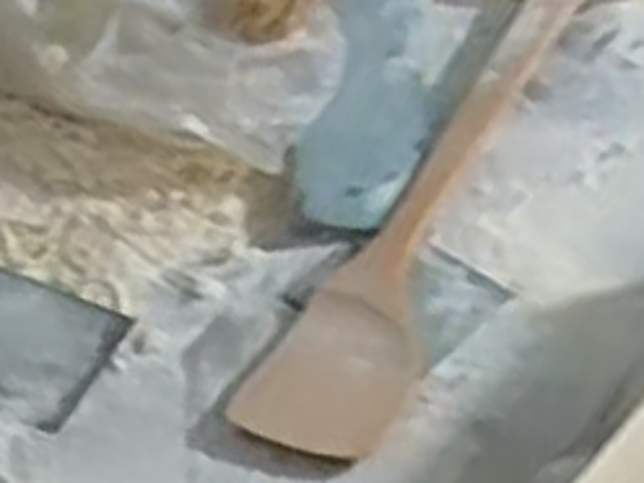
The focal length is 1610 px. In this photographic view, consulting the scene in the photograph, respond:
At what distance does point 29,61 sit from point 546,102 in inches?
11.68

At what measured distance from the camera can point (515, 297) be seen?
800 millimetres

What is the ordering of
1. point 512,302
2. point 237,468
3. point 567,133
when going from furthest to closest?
point 567,133, point 512,302, point 237,468

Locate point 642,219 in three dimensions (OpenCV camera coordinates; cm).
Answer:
(16.7, -1.2, 85.2)

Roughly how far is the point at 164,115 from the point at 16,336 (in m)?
0.142

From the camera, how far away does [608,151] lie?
0.894 meters

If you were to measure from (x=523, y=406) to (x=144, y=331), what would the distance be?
187 millimetres

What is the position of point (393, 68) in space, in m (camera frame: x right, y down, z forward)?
(0.040, -0.097, 0.900)

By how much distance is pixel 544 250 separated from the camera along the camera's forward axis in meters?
0.814

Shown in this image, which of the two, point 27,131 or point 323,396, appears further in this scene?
point 27,131

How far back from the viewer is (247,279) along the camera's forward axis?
81.8 cm

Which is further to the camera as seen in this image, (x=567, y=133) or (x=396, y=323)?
(x=567, y=133)

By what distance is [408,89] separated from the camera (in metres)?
0.897

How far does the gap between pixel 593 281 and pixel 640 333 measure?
4.4 centimetres

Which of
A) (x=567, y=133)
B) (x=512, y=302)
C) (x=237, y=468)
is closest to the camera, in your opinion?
(x=237, y=468)

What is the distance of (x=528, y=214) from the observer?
33.13 inches

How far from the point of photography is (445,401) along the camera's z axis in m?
0.758

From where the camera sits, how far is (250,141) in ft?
2.742

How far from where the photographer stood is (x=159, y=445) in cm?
73.9

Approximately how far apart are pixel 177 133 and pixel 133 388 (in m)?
0.149

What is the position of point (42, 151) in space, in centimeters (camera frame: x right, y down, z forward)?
(-14.8, -4.7, 84.4)

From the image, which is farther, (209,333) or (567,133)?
(567,133)

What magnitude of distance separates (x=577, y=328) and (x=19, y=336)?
269mm
